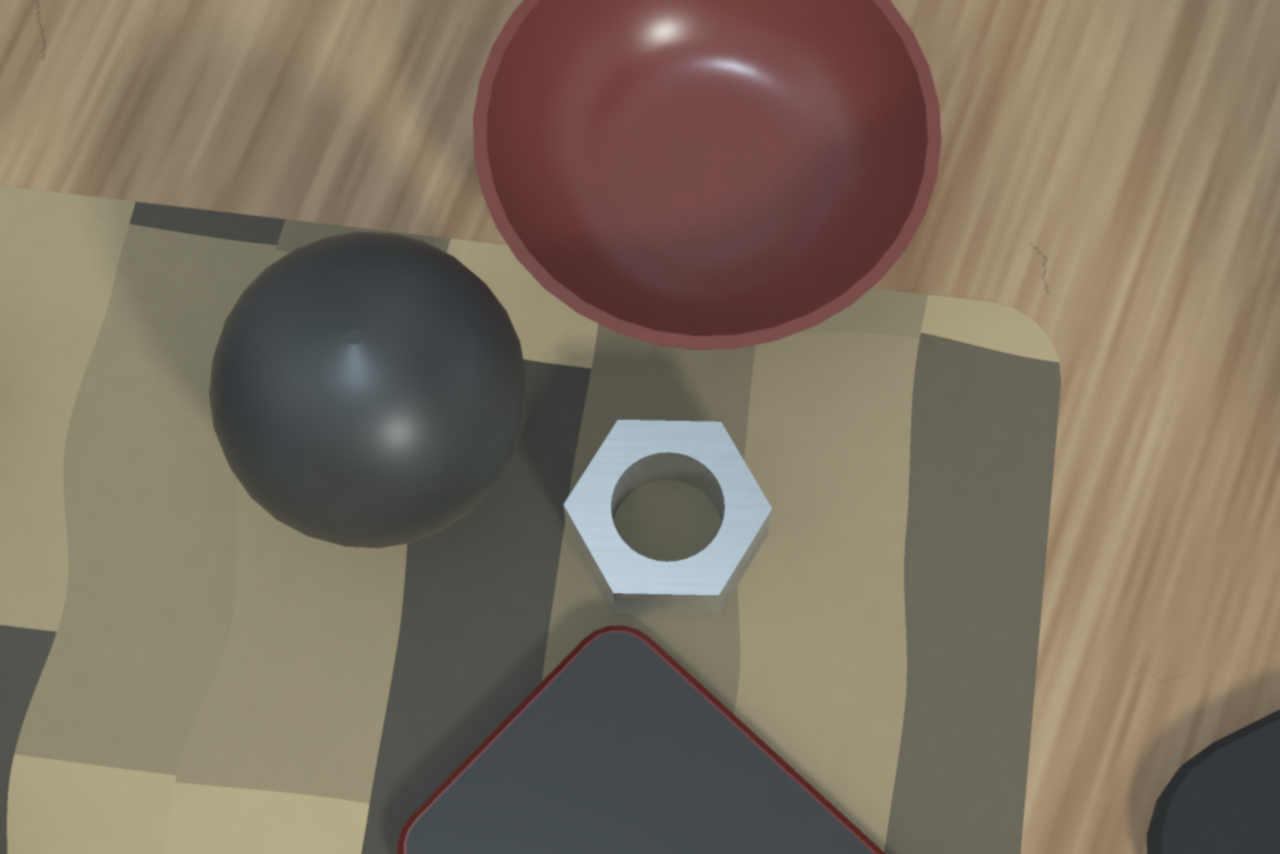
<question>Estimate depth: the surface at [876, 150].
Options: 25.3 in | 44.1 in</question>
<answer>25.3 in</answer>
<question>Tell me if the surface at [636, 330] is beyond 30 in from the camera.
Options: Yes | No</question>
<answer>No</answer>
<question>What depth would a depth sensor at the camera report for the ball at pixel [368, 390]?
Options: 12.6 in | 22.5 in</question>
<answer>22.5 in</answer>
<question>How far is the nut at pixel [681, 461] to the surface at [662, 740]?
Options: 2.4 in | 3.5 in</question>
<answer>2.4 in</answer>
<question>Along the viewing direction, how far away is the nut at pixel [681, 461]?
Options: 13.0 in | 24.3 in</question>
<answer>24.3 in</answer>
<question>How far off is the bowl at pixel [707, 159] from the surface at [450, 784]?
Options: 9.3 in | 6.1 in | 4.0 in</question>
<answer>6.1 in</answer>
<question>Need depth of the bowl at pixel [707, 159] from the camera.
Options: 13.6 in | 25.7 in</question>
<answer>25.7 in</answer>
